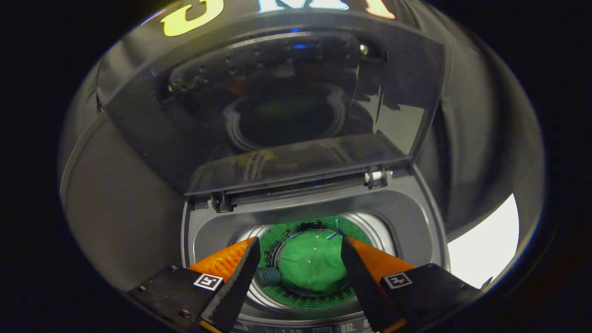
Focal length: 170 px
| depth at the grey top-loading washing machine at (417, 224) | 18 cm |
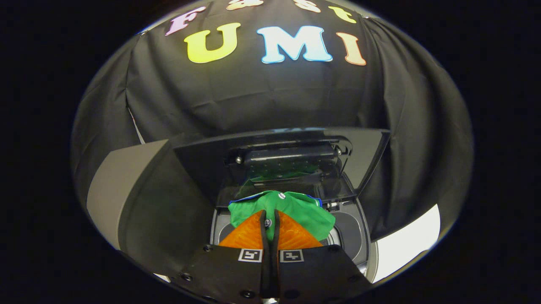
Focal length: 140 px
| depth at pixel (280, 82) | 59 cm |
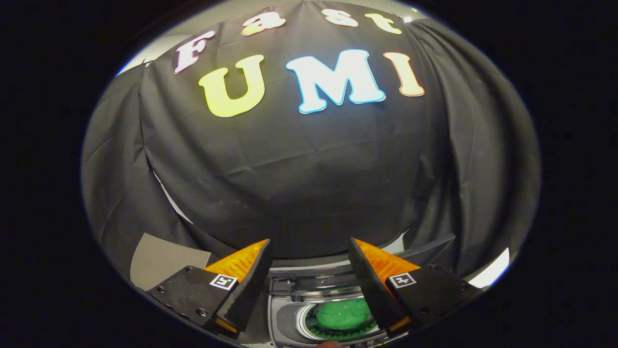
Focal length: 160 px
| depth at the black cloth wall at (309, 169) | 68 cm |
